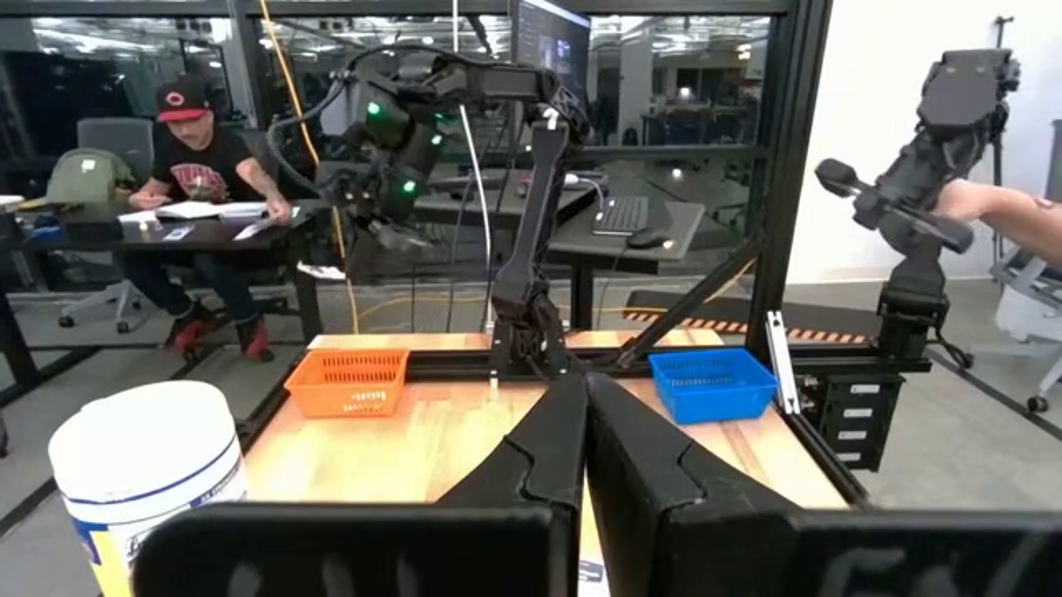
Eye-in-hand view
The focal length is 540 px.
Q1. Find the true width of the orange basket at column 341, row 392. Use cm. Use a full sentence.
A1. The span of the orange basket at column 341, row 392 from edge to edge is 15.9 centimeters.

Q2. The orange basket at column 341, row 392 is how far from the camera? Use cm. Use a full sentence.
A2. The orange basket at column 341, row 392 is at a depth of 73.1 centimeters.

